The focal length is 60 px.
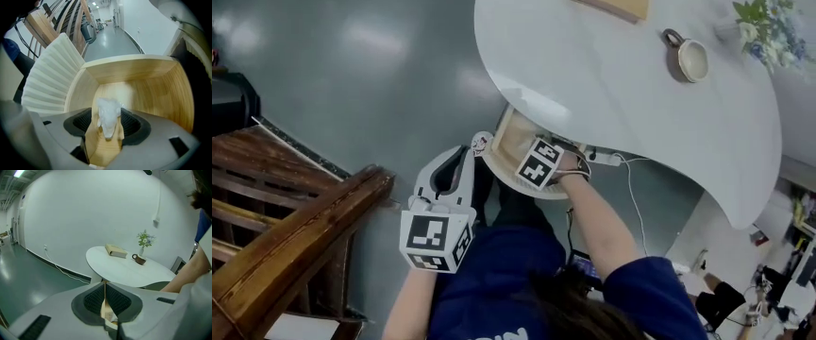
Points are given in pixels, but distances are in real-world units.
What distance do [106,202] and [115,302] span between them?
0.878m

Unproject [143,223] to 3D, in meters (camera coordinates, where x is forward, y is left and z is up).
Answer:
(0.654, -0.509, 0.419)

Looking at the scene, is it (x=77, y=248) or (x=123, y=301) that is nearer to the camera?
(x=123, y=301)

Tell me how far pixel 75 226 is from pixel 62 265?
770mm

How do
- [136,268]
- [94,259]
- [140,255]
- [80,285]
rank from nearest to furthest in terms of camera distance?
1. [94,259]
2. [136,268]
3. [140,255]
4. [80,285]

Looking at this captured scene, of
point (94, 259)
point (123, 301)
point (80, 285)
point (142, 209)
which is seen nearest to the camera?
point (123, 301)

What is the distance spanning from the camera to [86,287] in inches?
3.28

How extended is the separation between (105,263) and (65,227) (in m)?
0.825

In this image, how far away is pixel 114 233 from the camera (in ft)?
2.358

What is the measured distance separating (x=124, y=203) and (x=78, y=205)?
60.0cm

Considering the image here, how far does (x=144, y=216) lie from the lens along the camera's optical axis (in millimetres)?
612

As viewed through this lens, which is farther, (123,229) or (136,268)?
(123,229)

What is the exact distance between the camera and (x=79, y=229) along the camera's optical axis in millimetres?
707

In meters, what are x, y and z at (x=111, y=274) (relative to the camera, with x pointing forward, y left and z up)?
(0.268, -0.027, -0.091)

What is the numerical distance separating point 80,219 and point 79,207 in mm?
174

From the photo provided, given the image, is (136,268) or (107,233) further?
(107,233)

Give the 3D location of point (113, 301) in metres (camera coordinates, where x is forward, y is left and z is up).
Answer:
(0.083, -0.013, -0.080)

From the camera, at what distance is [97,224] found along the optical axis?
0.679 m

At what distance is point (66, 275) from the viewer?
0.949 m

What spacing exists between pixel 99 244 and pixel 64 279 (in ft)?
2.875

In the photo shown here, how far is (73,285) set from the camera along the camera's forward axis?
32.90 inches

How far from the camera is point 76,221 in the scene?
26.24 inches

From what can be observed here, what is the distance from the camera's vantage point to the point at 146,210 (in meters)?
0.577
